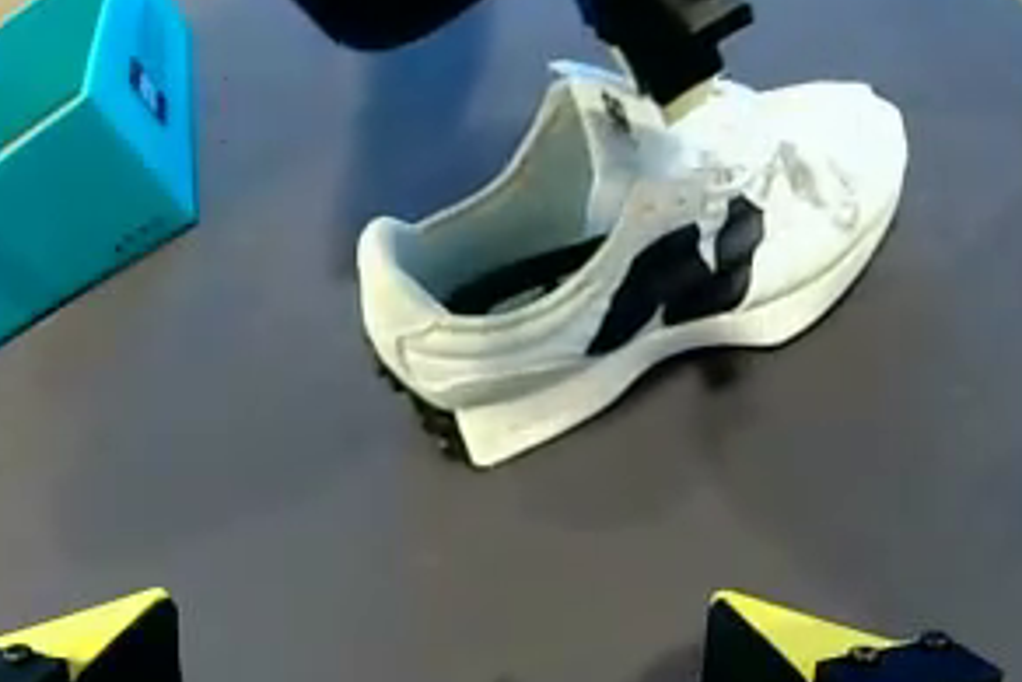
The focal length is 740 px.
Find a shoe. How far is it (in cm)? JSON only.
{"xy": [635, 239], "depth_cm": 28.1}
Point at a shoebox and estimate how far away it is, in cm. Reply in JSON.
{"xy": [43, 169], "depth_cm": 45.7}
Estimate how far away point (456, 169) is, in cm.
47.5
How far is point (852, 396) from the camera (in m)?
0.30
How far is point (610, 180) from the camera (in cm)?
31.7
